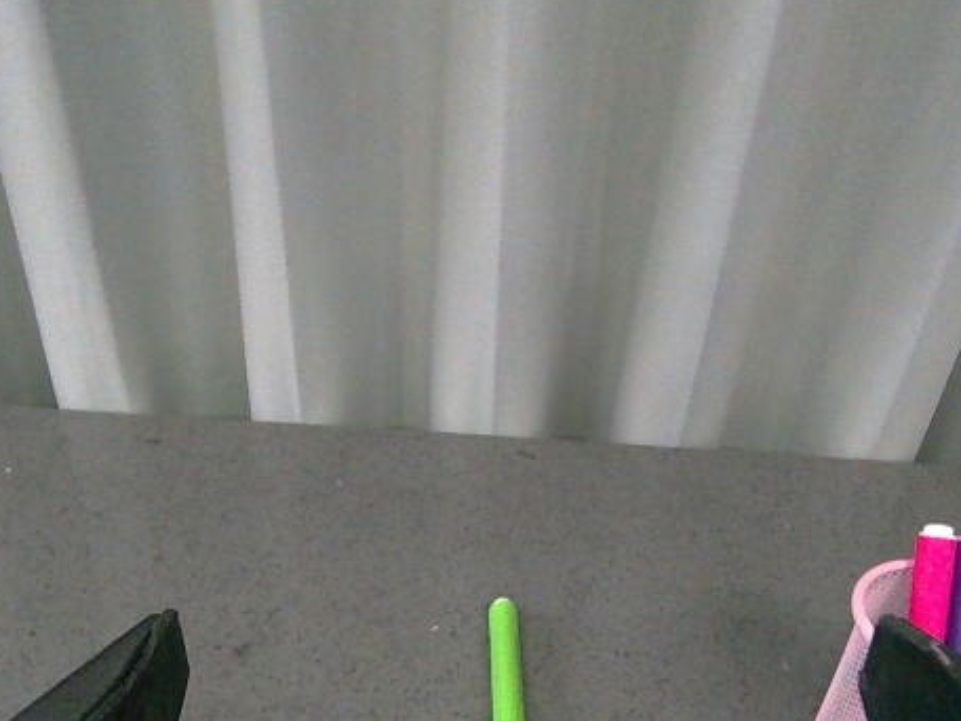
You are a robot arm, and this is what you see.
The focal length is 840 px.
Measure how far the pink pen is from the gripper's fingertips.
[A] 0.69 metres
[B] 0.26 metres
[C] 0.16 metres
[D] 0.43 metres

[B]

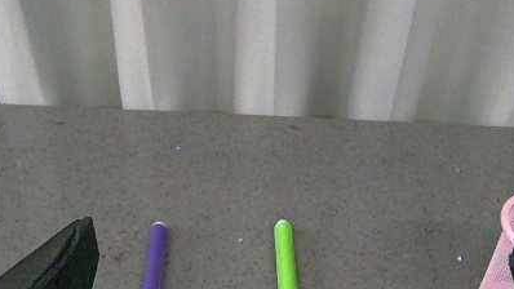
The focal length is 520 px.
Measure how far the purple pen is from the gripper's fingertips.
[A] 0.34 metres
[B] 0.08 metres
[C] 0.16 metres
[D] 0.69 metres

[A]

